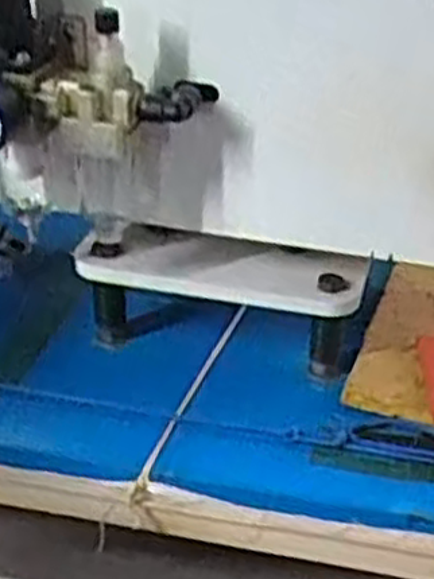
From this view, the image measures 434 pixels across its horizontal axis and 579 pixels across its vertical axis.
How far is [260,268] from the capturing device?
0.596 meters

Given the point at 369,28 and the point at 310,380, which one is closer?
the point at 369,28

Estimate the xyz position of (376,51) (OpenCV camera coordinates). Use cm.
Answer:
(8.8, -12.9, 50.9)

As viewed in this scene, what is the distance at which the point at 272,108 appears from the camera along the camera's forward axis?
54.0 centimetres

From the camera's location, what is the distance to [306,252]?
59.0cm

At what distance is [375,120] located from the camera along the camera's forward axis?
0.535m

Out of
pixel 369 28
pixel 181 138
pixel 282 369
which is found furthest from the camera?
pixel 282 369

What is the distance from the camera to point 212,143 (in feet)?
1.842

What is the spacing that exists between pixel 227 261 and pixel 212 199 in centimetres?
4.5

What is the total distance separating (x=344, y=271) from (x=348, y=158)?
77mm

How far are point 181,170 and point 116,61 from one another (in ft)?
0.269

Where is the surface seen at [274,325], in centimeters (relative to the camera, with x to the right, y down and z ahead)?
(4.1, 2.6, 64.7)

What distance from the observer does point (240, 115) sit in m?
0.547

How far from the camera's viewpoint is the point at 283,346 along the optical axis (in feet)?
2.102

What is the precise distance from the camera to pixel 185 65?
54.3 cm

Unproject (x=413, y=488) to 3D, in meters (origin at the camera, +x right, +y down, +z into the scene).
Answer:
(0.118, 0.119, 0.527)

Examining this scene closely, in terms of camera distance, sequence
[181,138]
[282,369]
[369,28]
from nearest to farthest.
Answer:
1. [369,28]
2. [181,138]
3. [282,369]

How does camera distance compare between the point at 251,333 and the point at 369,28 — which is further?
the point at 251,333

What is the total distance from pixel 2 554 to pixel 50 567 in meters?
0.039

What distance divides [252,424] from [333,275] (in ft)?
0.370

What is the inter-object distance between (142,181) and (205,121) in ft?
0.184

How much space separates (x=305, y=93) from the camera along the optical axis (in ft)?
1.749

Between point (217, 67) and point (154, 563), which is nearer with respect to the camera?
point (217, 67)
